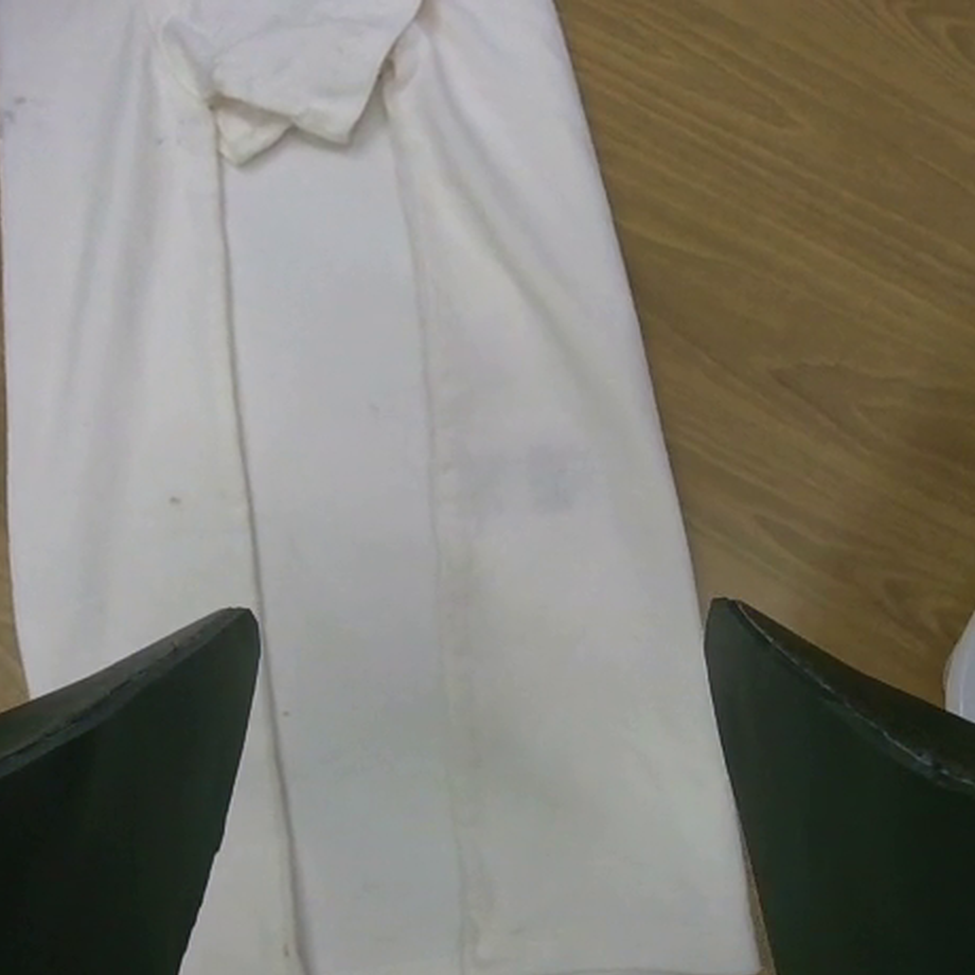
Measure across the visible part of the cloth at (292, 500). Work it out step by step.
Actual size ≈ 28.2 cm
Edges: (11, 546), (659, 440)
Size in the image = √((659 - 11)² + (546 - 440)²) = 657 px
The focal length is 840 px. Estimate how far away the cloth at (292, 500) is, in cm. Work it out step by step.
Depth = focal length × actual size / size in the image = 840 × 28.2 / 657 = 36.1 cm
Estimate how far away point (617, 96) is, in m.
0.38
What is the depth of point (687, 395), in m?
0.35
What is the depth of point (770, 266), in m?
0.36
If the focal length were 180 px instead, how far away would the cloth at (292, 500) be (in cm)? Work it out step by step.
Depth = focal length × actual size / size in the image = 180 × 28.2 / 657 = 7.7 cm
